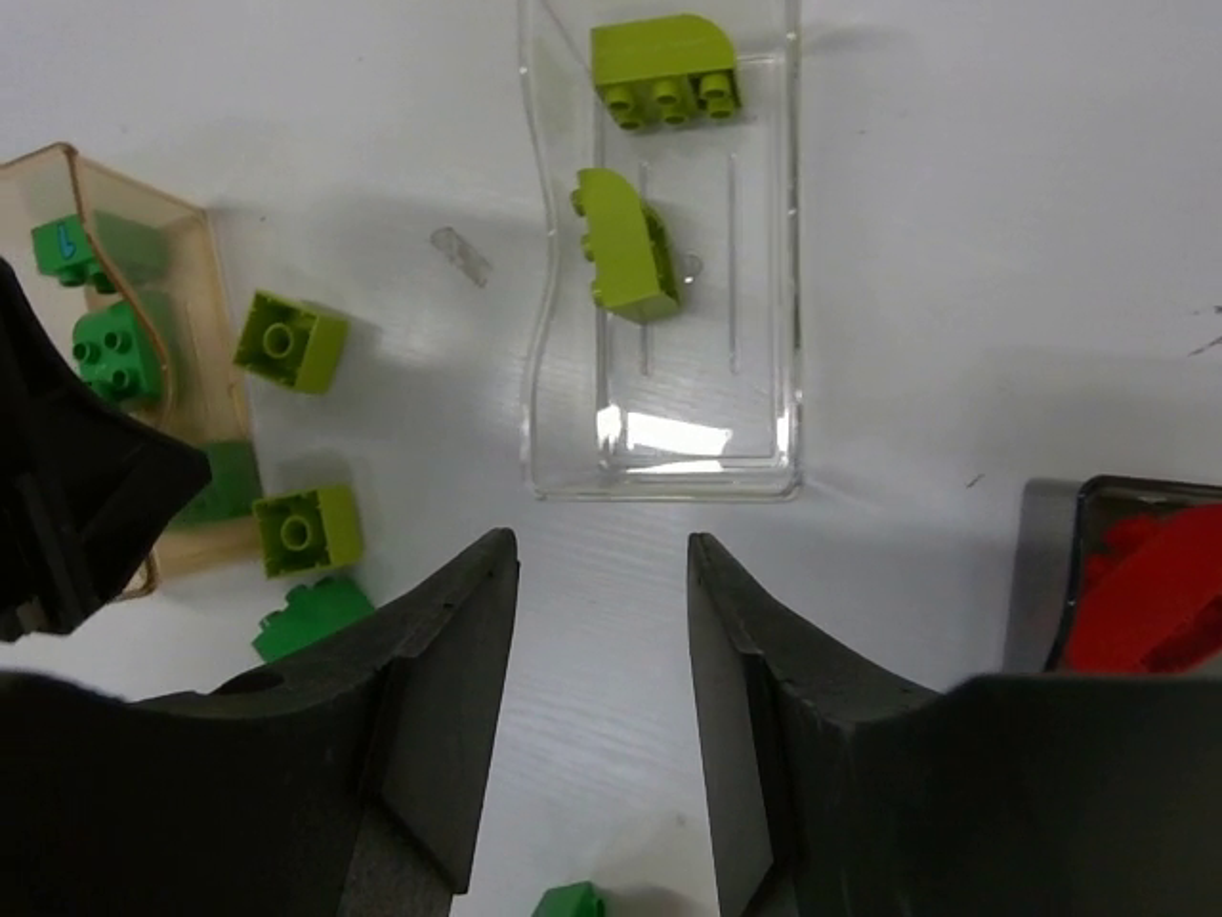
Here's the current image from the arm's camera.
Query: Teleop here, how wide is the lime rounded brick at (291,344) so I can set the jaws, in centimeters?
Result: 3.7 centimeters.
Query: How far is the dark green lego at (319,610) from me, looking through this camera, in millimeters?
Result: 280 millimeters.
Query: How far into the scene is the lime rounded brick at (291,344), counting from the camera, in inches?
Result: 11.2 inches.
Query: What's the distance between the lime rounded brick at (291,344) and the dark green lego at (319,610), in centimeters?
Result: 10.1 centimeters.
